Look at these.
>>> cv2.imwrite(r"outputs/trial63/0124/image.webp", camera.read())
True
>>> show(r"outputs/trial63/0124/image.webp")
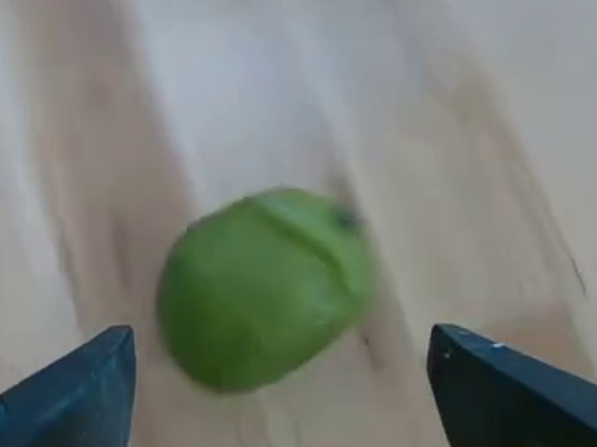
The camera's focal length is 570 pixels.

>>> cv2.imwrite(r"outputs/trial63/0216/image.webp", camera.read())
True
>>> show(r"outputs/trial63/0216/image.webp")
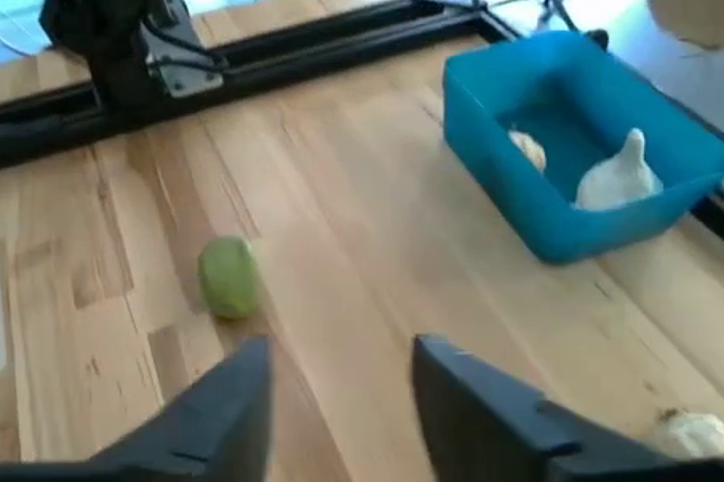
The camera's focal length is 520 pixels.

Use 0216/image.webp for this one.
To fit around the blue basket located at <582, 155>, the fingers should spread 14.1 cm.
